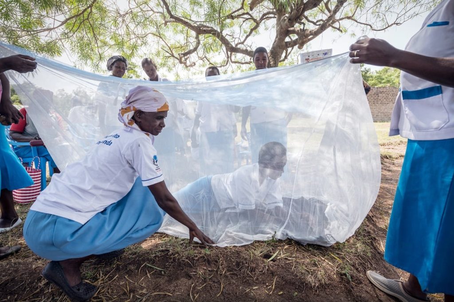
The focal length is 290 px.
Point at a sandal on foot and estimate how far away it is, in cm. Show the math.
Position in the image: (64, 286)
Edges: (44, 268), (90, 298)
Span in the image = √((90 - 44)² + (298 - 268)²) = 55 px
True span ≈ 22.6 cm
Depth = focal length · true span / span in the image = 290 · 22.6 / 55 = 119.2 cm
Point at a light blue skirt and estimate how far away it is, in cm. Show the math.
Position in the image: (95, 229)
Edges: (27, 245), (164, 212)
Span in the image = √((164 - 27)² + (245 - 212)²) = 141 px
True span ≈ 56.9 cm
Depth = focal length · true span / span in the image = 290 · 56.9 / 141 = 117.0 cm
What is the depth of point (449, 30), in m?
0.934
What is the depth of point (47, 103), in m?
1.652
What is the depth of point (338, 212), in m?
1.544
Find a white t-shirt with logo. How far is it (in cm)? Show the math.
Position in the image: (101, 176)
Edges: (40, 211), (152, 145)
Span in the image = √((152 - 40)² + (211 - 145)²) = 130 px
True span ≈ 52.5 cm
Depth = focal length · true span / span in the image = 290 · 52.5 / 130 = 117.1 cm
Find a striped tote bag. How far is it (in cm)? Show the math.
Position in the image: (31, 190)
Edges: (22, 203), (39, 157)
Span in the image = √((39 - 22)² + (203 - 157)²) = 49 px
True span ≈ 38.6 cm
Depth = focal length · true span / span in the image = 290 · 38.6 / 49 = 228.4 cm
